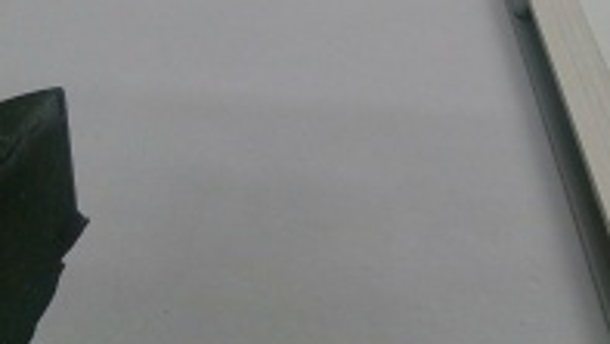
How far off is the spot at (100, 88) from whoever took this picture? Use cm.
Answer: About 18.7 cm.
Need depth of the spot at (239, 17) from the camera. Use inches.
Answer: About 8.3 in.
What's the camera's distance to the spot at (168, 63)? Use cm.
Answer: About 19.6 cm.
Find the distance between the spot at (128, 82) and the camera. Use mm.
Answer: About 190 mm.
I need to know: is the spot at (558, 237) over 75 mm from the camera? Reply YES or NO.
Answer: YES.
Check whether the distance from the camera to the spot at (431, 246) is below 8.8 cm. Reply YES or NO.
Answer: NO.
